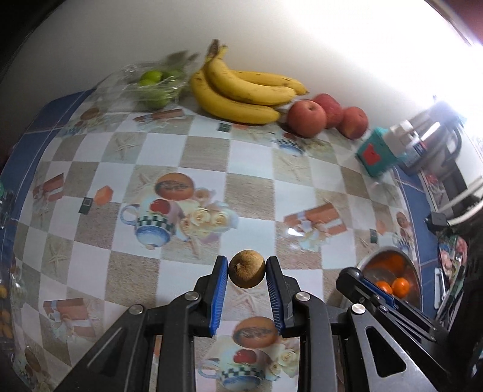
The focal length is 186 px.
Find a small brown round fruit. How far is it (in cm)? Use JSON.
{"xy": [246, 269], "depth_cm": 11.2}
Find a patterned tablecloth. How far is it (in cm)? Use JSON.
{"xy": [256, 169], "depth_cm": 26.0}
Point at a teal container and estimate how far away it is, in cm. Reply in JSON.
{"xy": [374, 155], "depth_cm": 29.7}
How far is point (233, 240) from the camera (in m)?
0.215
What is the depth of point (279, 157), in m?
0.279
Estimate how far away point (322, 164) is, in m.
0.297
